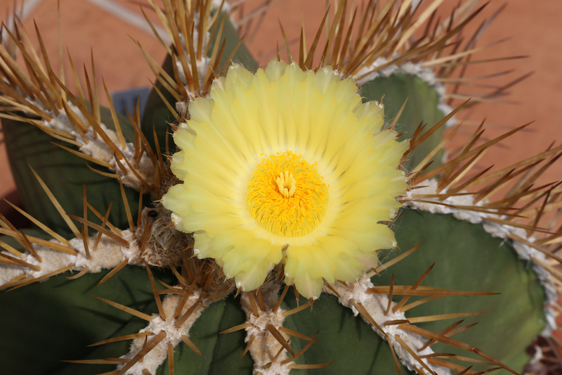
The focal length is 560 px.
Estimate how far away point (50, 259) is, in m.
0.19
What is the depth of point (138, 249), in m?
0.19
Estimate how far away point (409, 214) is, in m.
0.20
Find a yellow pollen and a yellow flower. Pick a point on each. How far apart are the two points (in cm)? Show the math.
Yellow pollen: pixel (287, 195), depth ~ 18.0 cm
Yellow flower: pixel (287, 178), depth ~ 18.2 cm
Offset in the image plane ~ 0.6 cm
Depth offset = 18.2 - 18.0 = 0.2 cm
Total distance = sqrt(offset in the image plane**2 + depth offset**2) = sqrt(0.6**2 + 0.2**2) = 0.6 cm
